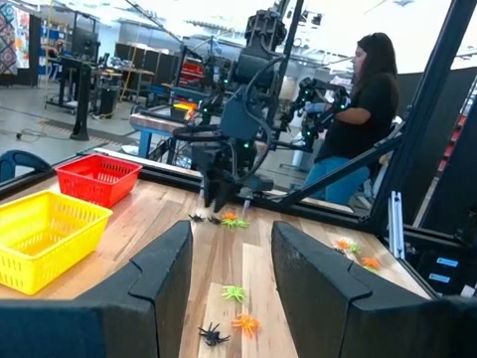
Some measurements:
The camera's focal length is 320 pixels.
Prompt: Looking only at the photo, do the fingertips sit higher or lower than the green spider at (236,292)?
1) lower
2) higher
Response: 2) higher

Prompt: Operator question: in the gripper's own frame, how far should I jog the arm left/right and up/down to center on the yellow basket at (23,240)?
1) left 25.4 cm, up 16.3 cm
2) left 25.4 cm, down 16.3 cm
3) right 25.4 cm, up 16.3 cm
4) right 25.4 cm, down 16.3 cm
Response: 2) left 25.4 cm, down 16.3 cm

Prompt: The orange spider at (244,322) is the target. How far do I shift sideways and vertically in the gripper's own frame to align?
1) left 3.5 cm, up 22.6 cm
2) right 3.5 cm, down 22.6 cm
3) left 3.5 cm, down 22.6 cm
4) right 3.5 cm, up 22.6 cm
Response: 2) right 3.5 cm, down 22.6 cm

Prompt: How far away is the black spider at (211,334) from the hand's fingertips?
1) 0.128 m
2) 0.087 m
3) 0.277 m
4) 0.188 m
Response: 3) 0.277 m

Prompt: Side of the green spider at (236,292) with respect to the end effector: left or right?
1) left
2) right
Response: 2) right

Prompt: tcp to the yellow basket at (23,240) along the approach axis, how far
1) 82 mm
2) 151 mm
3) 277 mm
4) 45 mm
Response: 3) 277 mm

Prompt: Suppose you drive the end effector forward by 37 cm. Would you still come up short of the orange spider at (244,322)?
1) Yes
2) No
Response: 2) No

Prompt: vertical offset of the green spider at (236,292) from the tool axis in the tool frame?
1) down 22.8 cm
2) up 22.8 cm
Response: 1) down 22.8 cm

